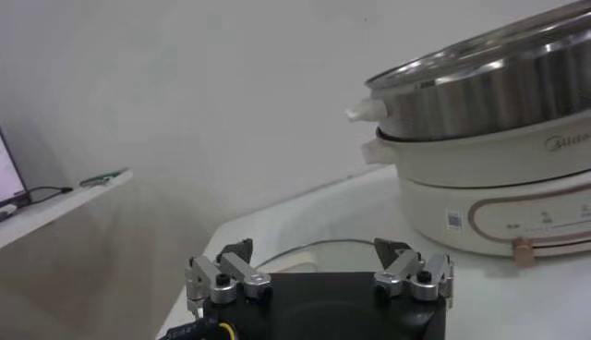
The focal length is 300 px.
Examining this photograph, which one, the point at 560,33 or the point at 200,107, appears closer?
the point at 560,33

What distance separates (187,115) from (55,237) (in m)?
0.510

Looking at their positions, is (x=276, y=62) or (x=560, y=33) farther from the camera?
(x=276, y=62)

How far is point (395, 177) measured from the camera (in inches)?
25.23

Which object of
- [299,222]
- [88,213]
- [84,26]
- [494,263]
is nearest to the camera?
[494,263]

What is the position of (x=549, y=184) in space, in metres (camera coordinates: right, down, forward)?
(0.230, 0.010, 0.275)

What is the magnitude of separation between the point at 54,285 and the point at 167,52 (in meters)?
0.727

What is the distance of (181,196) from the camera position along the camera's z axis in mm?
763

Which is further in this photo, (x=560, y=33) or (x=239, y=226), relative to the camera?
(x=239, y=226)

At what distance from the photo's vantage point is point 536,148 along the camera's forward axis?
267 millimetres

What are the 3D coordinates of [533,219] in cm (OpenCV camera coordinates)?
(22.5, 4.5, 28.8)

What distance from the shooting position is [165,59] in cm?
67.1

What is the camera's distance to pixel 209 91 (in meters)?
0.689

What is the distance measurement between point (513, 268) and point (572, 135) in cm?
14.3

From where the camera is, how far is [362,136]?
71.0cm

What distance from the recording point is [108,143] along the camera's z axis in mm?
729

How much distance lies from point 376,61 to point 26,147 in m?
0.859

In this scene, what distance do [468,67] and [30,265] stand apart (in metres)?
1.110

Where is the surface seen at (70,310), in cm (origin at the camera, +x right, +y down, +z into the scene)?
(-65.9, 39.8, 86.7)

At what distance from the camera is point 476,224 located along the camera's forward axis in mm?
320

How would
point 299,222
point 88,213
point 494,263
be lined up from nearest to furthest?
point 494,263 < point 299,222 < point 88,213

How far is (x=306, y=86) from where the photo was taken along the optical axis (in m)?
0.681

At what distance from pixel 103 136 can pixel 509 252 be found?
0.819 m
